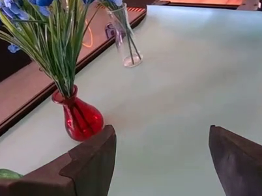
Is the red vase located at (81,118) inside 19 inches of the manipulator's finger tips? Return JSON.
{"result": true}
